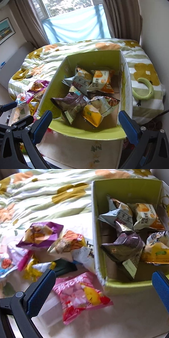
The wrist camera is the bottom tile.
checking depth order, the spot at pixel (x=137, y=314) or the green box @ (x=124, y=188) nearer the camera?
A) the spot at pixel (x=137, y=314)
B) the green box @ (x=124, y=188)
A
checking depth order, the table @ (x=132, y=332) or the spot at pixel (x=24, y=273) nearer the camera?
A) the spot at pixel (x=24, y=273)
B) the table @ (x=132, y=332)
B
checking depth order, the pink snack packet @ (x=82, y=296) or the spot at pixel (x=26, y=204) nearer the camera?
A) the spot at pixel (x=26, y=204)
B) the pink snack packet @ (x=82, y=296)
B
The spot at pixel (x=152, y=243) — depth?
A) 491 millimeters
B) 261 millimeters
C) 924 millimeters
B
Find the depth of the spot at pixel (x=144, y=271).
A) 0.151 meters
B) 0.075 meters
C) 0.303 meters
C
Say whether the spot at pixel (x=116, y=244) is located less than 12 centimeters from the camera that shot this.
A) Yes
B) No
B
